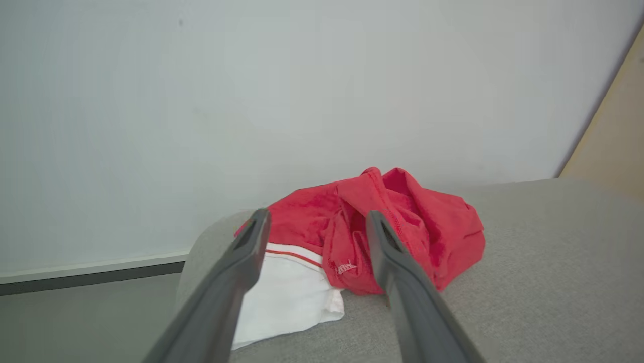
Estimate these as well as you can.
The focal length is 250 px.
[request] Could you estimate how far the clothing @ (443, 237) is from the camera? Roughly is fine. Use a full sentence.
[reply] From the viewpoint of this photo, the clothing @ (443, 237) is 8 inches away.
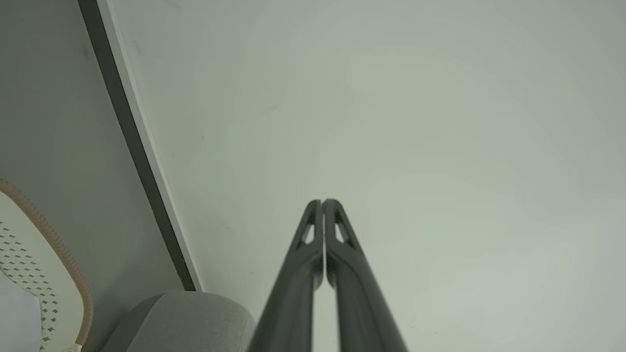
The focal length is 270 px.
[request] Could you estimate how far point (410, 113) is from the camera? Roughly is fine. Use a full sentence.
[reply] From the viewpoint of this photo, point (410, 113) is 24 inches away.
